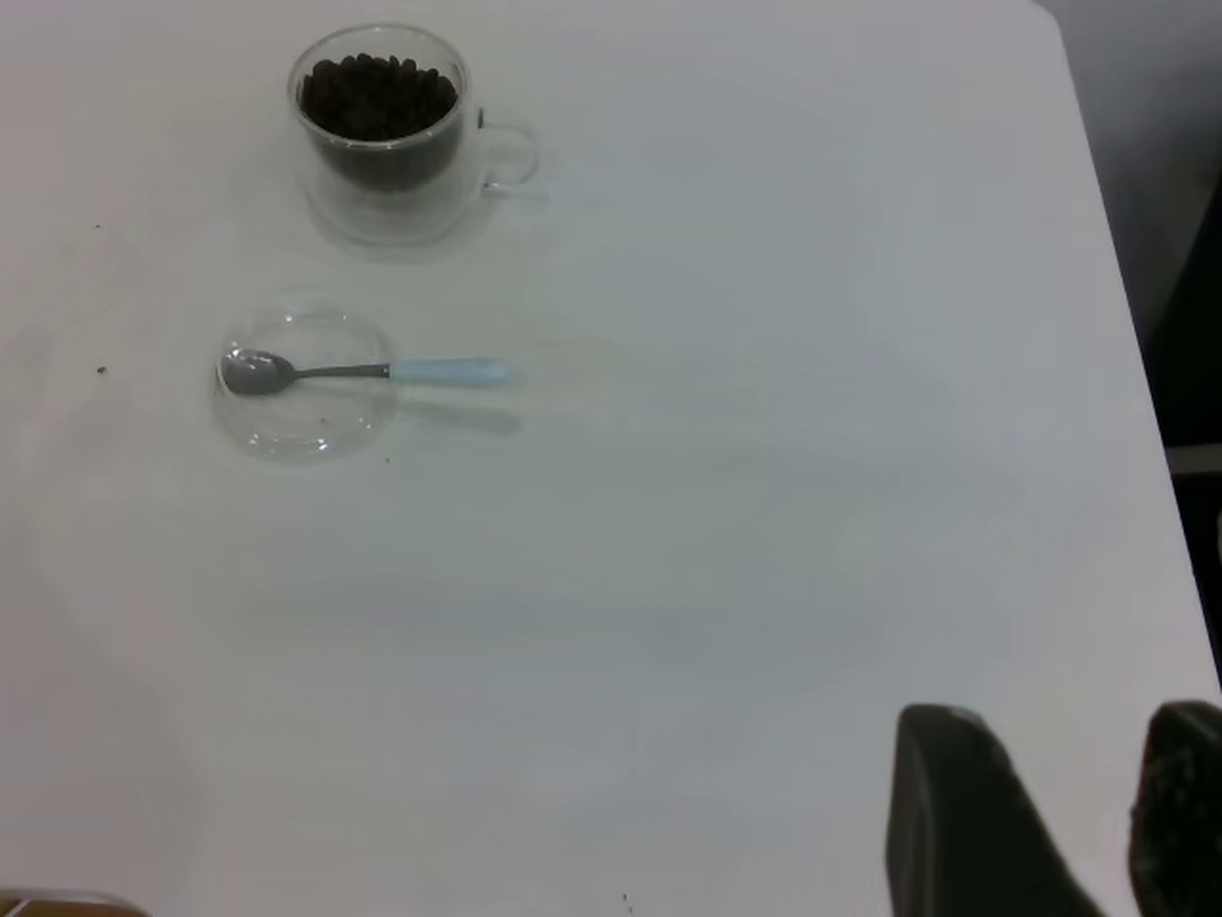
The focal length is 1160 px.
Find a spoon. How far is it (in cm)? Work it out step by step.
Position in the image: (249, 371)
Edges: (220, 372), (508, 372)
Size in pixels = 508 - 220 = 288 px
True size: about 13.6 cm
Depth = focal length * true size / size in pixels = 1160 * 13.6 / 288 = 54.8 cm
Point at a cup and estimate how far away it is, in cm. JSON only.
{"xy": [396, 191], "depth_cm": 58.5}
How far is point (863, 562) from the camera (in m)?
0.52
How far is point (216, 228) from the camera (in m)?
0.61
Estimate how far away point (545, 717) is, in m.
0.48
